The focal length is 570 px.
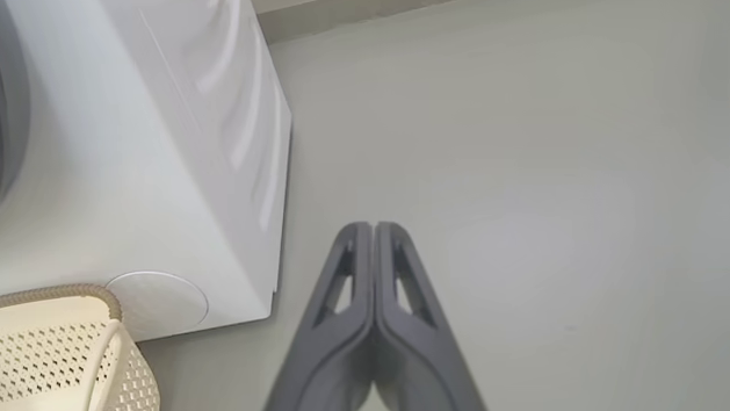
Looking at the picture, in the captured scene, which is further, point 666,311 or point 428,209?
point 428,209

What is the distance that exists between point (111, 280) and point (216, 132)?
0.625ft

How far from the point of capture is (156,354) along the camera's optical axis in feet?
2.24

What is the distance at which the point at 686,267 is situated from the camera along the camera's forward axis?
60.3 cm

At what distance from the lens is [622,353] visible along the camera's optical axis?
548mm

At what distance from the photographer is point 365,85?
1.07 meters

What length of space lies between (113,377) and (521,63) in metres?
0.81

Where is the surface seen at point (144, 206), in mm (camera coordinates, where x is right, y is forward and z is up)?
(-209, 533, 0)

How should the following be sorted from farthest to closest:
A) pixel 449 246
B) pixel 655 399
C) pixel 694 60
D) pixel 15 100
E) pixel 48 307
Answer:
pixel 694 60
pixel 449 246
pixel 48 307
pixel 655 399
pixel 15 100

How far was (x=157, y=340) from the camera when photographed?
69.3 cm

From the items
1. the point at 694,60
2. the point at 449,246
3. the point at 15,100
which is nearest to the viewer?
the point at 15,100

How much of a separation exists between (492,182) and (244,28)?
1.338ft

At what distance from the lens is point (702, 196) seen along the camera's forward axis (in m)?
0.67

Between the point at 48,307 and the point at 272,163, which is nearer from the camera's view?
the point at 48,307

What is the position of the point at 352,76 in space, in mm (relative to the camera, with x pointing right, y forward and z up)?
(-29, 1107, 254)

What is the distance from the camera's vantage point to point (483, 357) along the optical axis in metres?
0.58

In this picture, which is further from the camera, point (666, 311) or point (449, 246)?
point (449, 246)

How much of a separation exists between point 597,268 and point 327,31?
89.0 cm

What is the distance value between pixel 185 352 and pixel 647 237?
548 millimetres

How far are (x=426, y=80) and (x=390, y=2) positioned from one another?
33.5cm

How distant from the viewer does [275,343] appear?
654 mm

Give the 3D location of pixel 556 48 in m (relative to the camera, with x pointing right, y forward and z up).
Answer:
(0.336, 1.011, 0.281)

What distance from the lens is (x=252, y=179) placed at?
692 millimetres
